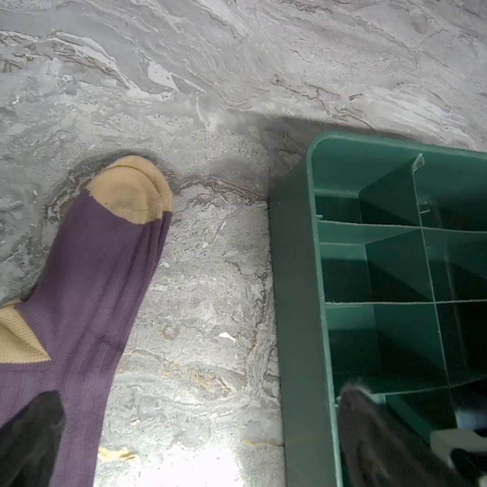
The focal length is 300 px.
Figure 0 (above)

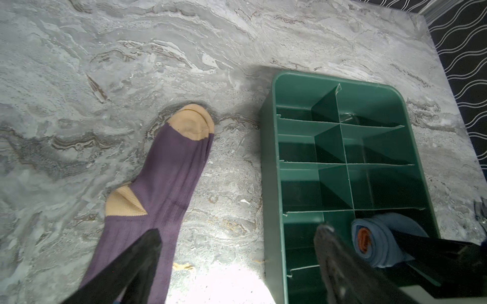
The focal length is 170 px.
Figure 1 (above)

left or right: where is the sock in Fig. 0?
Left
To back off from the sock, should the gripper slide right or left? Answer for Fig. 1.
Right
